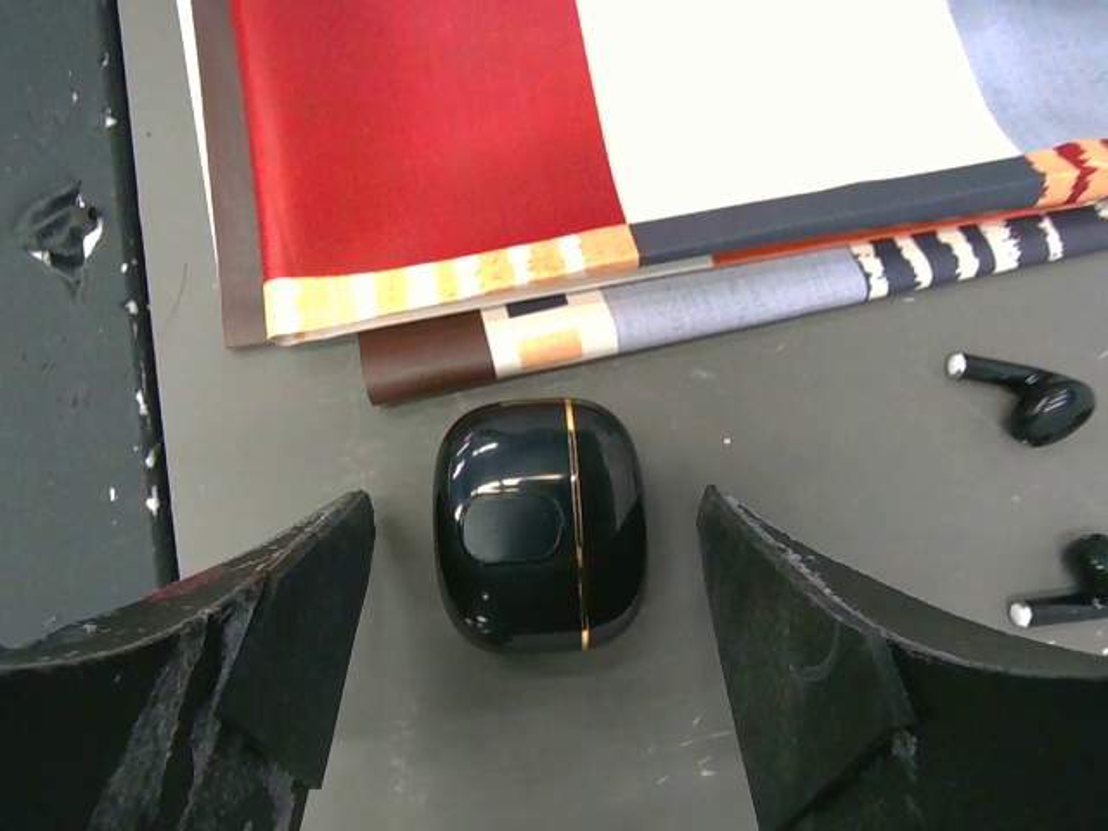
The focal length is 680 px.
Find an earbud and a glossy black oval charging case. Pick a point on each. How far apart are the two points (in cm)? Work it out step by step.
Earbud: pixel (1056, 402), depth ≈ 15.5 cm
Glossy black oval charging case: pixel (541, 523), depth ≈ 13.5 cm
Gap across the image ≈ 12.2 cm
Depth gap = 15.5 − 13.5 = 2.0 cm
Straight-line distance = √(gap across the image² + depth gap²) = √(12.2² + 2.0²) = 12.4 cm
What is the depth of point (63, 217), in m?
0.159
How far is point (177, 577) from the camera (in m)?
0.153
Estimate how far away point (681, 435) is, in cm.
16.2
